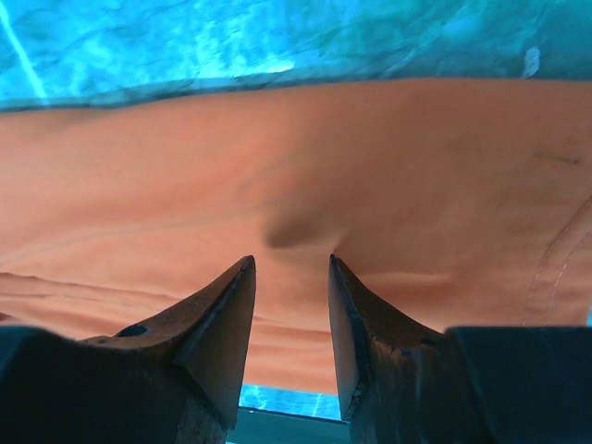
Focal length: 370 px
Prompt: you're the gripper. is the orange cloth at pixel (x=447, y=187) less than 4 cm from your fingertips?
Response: No

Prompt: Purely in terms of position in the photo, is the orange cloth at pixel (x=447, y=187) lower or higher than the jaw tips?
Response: Higher

